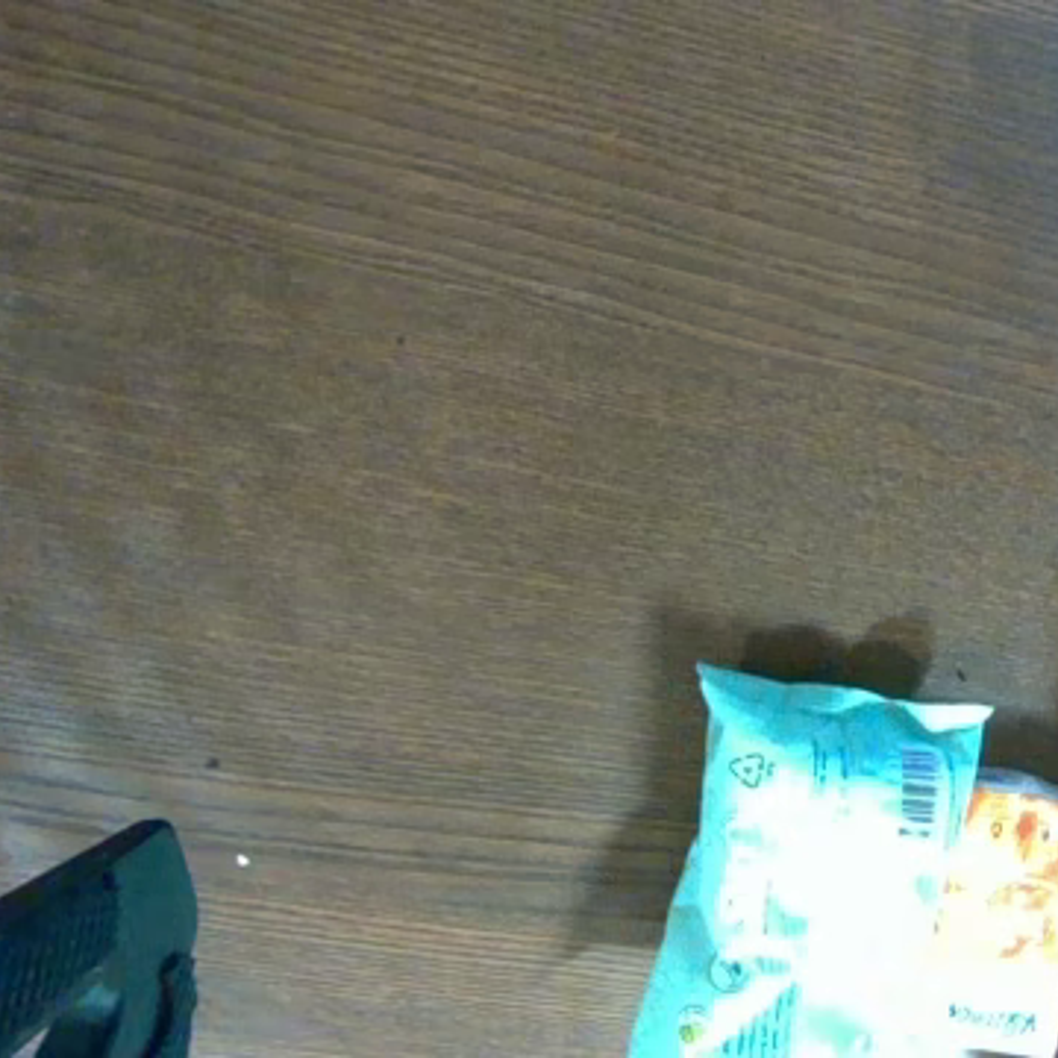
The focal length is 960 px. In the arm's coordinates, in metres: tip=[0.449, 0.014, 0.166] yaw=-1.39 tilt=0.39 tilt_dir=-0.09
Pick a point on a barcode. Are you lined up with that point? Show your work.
Barcode: at (918, 759)
Where the gripper would land: (597, 602)
Error right in the image ≈ 0.085 m
Error up in the image ≈ -0.038 m
Image right, in the arm's axes = (cos(yaw), sin(yaw)) = (cos(-1.39), sin(-1.39)) = (0.180, -0.984)
Image up, in the arm's axes = (-sin(yaw), cos(yaw)) = (0.984, 0.180)
Move = error right × image right + error up × image up = 0.085 × (0.180, -0.984) + (-0.038) × (0.984, 0.180) = (-0.022, -0.090) m
Goal = tip + move = (0.449, 0.014) + (-0.022, -0.090) = (0.427, -0.076) m
Distance to move = √((-0.022)² + (-0.090)²) = 0.093 m
Lined up (within 0.02 m)? 0.093 ≥ 0.02, so no
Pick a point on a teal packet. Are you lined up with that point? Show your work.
Teal packet: at (839, 765)
Where the gripper would land: (597, 602)
Error right in the image ≈ 0.062 m
Error up in the image ≈ -0.038 m
Image right, in the arm's axes = (cos(yaw), sin(yaw)) = (cos(-1.39), sin(-1.39)) = (0.180, -0.984)
Image up, in the arm's axes = (-sin(yaw), cos(yaw)) = (0.984, 0.180)
Move = error right × image right + error up × image up = 0.062 × (0.180, -0.984) + (-0.038) × (0.984, 0.180) = (-0.026, -0.068) m
Goal = tip + move = (0.449, 0.014) + (-0.026, -0.068) = (0.423, -0.054) m
Distance to move = √((-0.026)² + (-0.068)²) = 0.073 m
Lined up (within 0.02 m)? 0.073 ≥ 0.02, so no
